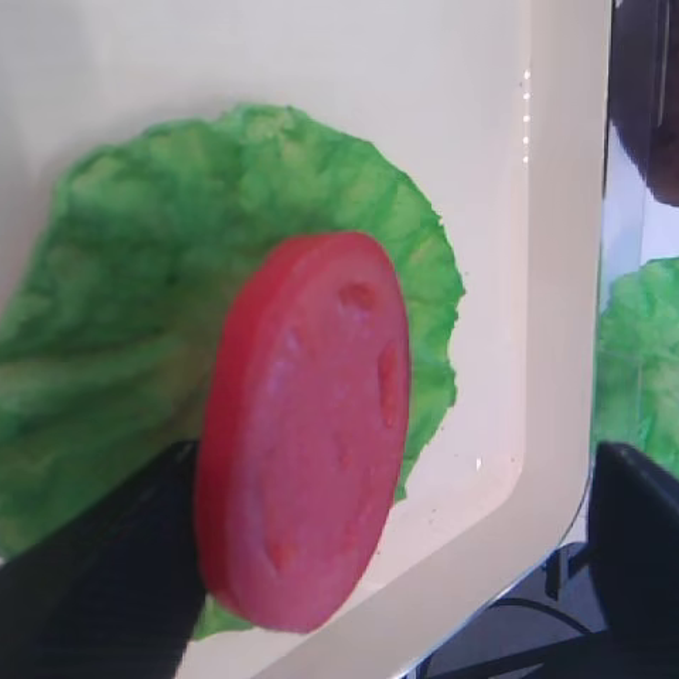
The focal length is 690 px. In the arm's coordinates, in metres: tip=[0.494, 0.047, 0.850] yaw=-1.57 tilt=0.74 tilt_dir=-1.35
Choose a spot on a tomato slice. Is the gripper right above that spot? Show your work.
Tomato slice: at (306, 426)
Going straight down, the gripper lands at: (353, 443)
Gap right in the picture ≈ -0.014 m
Gap up in the picture ≈ 0.009 m
Picture right, in the arm's axes = (cos(yaw), sin(yaw)) = (cos(-1.57), sin(-1.57)) = (0.001, -1.000)
Picture up, in the arm's axes = (-sin(yaw), cos(yaw)) = (1.000, 0.001)
Move = gap right × picture right + gap up × picture up = -0.014 × (0.001, -1.000) + 0.009 × (1.000, 0.001) = (0.009, 0.014) m
Goal = tip + move = (0.494, 0.047) + (0.009, 0.014) = (0.503, 0.061) m
Distance to move = √(0.009² + 0.014²) = 0.017 m
Lined up (within 0.02 m)? 0.017 < 0.02, so yes
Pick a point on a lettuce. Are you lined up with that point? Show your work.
Lettuce: at (130, 326)
Going straight down, the gripper lands at: (353, 443)
Gap right in the picture ≈ -0.026 m
Gap up in the picture ≈ 0.021 m
Picture right, in the arm's axes = (cos(yaw), sin(yaw)) = (cos(-1.57), sin(-1.57)) = (0.001, -1.000)
Picture up, in the arm's axes = (-sin(yaw), cos(yaw)) = (1.000, 0.001)
Move = gap right × picture right + gap up × picture up = -0.026 × (0.001, -1.000) + 0.021 × (1.000, 0.001) = (0.021, 0.026) m
Goal = tip + move = (0.494, 0.047) + (0.021, 0.026) = (0.515, 0.073) m
Distance to move = √(0.021² + 0.026²) = 0.033 m
Lined up (within 0.02 m)? 0.033 ≥ 0.02, so no
